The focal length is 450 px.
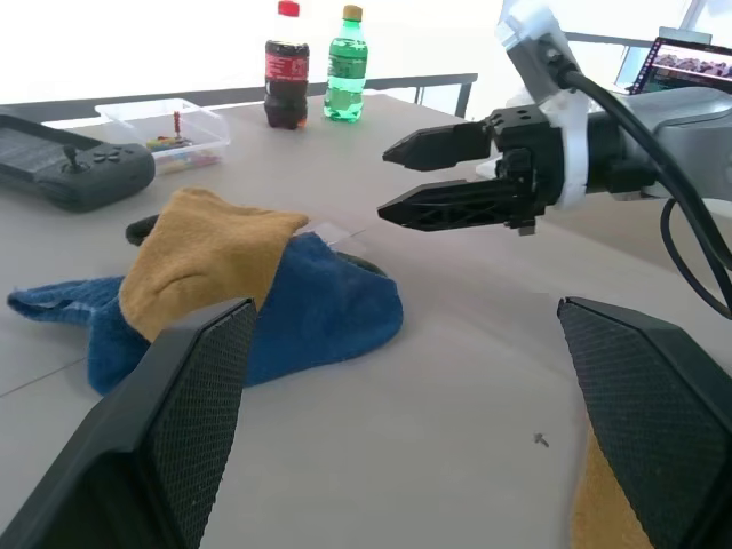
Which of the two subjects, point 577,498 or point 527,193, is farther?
point 527,193

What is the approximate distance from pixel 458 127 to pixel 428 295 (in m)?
0.120

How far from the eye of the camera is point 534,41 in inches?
8.78

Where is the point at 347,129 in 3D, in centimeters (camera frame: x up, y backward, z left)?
(22.3, -68.7, 2.7)

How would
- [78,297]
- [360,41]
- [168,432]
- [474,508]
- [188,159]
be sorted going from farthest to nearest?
[360,41] → [188,159] → [78,297] → [474,508] → [168,432]

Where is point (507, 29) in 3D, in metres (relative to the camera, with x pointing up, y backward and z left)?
(0.127, -0.229, -0.073)

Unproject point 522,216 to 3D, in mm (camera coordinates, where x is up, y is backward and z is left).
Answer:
(35, -266, -93)

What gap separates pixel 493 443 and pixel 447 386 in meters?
0.042

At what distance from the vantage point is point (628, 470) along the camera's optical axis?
78 millimetres

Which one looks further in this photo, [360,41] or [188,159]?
[360,41]

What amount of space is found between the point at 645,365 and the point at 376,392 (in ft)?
0.617

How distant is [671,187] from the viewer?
0.700ft

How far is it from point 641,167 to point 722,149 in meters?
0.037

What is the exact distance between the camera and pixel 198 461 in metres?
0.071

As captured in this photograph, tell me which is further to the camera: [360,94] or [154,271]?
[360,94]

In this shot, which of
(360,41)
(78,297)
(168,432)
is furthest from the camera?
(360,41)

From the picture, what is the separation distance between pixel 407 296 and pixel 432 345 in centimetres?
5.3

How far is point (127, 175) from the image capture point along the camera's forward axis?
40.1 centimetres

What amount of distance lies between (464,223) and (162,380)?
0.225m

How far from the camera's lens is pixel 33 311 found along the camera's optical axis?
0.247 m

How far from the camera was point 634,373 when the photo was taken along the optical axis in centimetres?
7.5

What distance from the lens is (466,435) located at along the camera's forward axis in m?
0.232

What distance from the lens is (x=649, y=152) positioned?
212mm
